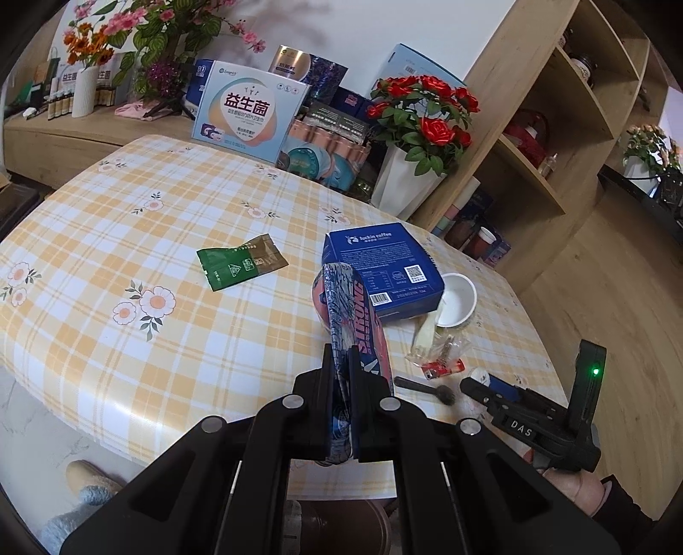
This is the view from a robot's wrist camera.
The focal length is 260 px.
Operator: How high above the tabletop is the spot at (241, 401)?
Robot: 0.0 centimetres
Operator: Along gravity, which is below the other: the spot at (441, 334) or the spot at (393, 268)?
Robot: the spot at (441, 334)
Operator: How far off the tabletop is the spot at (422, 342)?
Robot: 1.8 centimetres
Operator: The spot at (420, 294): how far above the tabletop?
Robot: 7.6 centimetres
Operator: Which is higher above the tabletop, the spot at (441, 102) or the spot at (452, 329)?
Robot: the spot at (441, 102)
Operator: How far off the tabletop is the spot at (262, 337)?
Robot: 0.0 centimetres
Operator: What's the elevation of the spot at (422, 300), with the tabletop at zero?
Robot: 7.3 centimetres
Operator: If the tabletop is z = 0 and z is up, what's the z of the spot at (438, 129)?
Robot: 25.6 centimetres
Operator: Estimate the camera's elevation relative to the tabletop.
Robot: 22.6 centimetres
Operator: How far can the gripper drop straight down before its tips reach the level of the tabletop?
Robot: 12.4 centimetres
